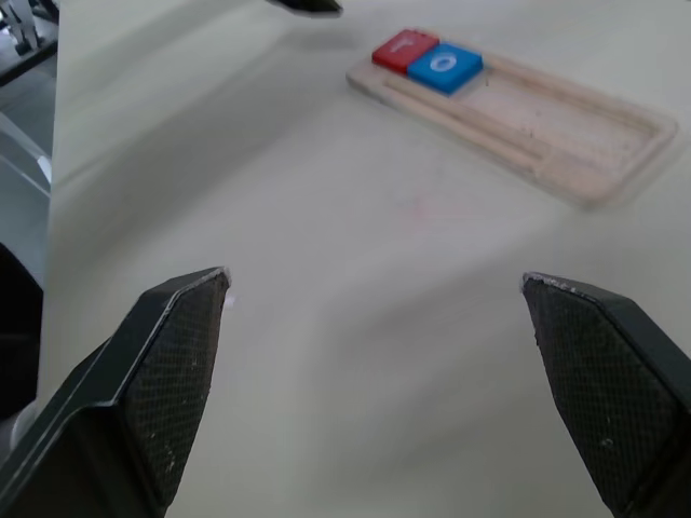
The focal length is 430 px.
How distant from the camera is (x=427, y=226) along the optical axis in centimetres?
18.1

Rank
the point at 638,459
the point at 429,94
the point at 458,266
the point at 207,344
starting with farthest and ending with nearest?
the point at 429,94
the point at 458,266
the point at 207,344
the point at 638,459

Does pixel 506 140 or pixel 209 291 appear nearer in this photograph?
pixel 209 291

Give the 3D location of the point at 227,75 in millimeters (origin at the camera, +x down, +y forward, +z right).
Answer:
(-131, 301, -80)

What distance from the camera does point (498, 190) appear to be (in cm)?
18.2

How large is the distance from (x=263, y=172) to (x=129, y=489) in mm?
195

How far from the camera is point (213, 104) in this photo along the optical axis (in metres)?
0.28

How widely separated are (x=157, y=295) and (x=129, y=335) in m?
0.01

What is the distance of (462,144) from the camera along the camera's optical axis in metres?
0.20

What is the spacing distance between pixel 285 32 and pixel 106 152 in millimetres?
154

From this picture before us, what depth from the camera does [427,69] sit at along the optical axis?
0.24m

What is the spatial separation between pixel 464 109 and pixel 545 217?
81 millimetres

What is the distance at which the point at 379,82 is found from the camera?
25.2 cm

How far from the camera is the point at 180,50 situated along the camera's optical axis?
13.58 inches

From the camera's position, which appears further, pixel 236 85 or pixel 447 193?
pixel 236 85

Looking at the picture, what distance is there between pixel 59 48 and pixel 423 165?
0.44 meters

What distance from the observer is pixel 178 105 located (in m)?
0.29

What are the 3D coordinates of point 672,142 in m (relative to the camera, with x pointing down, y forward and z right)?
(-0.048, 0.174, 0.138)

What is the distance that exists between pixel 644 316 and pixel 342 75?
23.8cm

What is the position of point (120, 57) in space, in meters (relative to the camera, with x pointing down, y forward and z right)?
(-0.178, 0.372, -0.194)

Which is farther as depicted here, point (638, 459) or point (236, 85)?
point (236, 85)

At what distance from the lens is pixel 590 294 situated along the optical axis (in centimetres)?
7.8

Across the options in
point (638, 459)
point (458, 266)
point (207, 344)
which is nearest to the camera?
point (638, 459)
